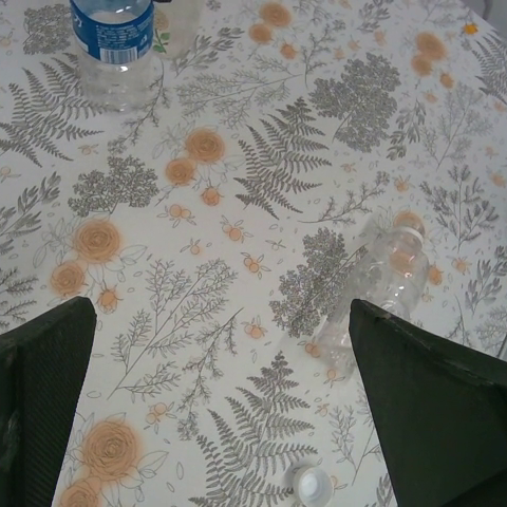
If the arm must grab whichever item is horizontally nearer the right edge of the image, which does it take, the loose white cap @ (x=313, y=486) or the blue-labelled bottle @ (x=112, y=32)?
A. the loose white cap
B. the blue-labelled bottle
A
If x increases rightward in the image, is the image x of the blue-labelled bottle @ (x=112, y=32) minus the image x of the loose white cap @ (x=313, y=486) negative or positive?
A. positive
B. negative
B
